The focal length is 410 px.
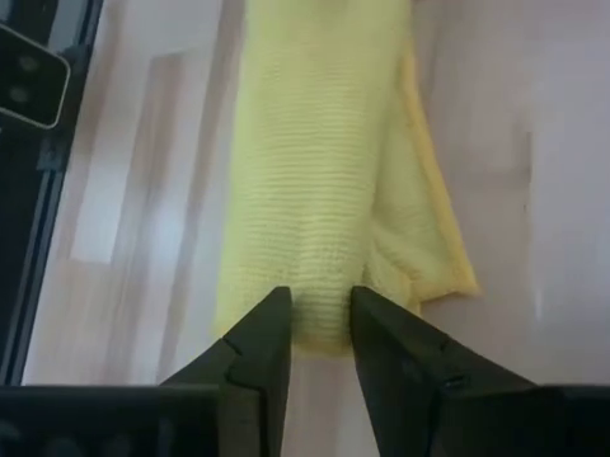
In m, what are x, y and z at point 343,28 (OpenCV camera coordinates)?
(0.012, -0.063, 0.130)

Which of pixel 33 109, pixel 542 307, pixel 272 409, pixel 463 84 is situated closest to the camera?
pixel 272 409

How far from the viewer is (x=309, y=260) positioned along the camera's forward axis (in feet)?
0.370

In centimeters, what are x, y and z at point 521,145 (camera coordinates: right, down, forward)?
(6.5, -2.5, 12.8)

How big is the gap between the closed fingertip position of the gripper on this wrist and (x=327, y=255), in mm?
12

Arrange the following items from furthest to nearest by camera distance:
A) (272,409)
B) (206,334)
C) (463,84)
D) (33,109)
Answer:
(33,109)
(206,334)
(463,84)
(272,409)

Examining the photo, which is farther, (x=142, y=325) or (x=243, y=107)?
(x=142, y=325)

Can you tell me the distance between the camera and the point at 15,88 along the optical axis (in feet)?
0.666

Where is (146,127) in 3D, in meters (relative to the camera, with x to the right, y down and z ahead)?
(-0.080, -0.051, 0.205)

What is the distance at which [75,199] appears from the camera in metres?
0.221

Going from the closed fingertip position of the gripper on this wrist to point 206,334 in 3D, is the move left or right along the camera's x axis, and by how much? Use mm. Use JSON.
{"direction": "left", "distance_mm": 44}

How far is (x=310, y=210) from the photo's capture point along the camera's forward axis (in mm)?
116

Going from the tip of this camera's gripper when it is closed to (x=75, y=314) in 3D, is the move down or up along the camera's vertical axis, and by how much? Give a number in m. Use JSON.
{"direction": "down", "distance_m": 0.025}

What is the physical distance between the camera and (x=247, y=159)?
12.8cm

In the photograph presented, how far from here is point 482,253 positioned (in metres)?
0.127

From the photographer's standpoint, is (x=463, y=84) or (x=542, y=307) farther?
(x=463, y=84)

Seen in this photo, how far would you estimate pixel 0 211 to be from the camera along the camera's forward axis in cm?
55.1

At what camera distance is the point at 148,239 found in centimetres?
19.0

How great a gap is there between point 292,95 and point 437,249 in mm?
65

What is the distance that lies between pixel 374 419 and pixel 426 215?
6.5 centimetres

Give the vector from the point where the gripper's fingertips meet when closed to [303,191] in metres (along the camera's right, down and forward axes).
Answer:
(-0.005, -0.030, 0.009)

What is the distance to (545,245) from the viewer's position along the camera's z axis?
12.0cm

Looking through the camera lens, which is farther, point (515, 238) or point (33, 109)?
point (33, 109)

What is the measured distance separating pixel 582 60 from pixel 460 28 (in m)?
0.038

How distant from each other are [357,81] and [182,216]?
10.0cm

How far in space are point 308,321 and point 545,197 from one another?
3.04 inches
